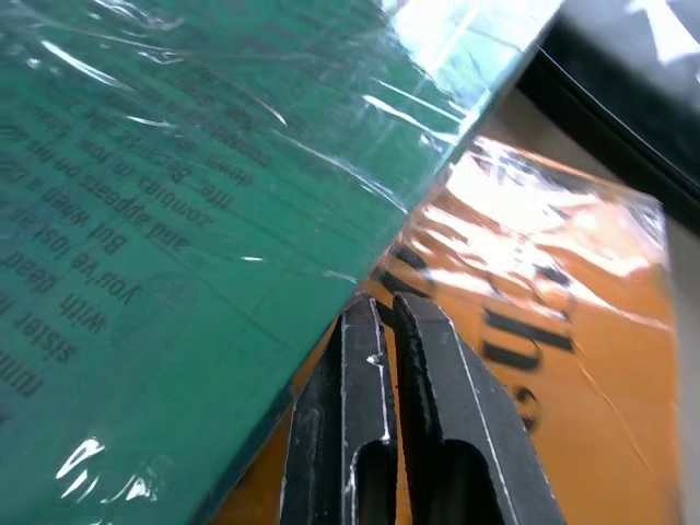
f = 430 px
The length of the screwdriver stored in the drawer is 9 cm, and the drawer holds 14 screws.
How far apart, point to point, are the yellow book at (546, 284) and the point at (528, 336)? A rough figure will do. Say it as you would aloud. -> two centimetres
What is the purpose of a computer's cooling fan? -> A cooling fan moves air through the computer to carry heat away from its components.
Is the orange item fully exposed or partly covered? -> The orange item is partly covered by other things in front of it.
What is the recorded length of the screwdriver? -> It is 9 cm.
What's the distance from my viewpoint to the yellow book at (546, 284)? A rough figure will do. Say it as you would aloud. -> fourteen centimetres
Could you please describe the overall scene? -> A green item printed with dark text and an orange item with dark lettering lie close together, both with shiny, wrinkled, clear surfaces. Dark gripper fingers extend in from the bottom of the view. A glossy black object is partly visible in the upper right corner.
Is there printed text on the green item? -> Yes, the green item bears lines of dark printed text.
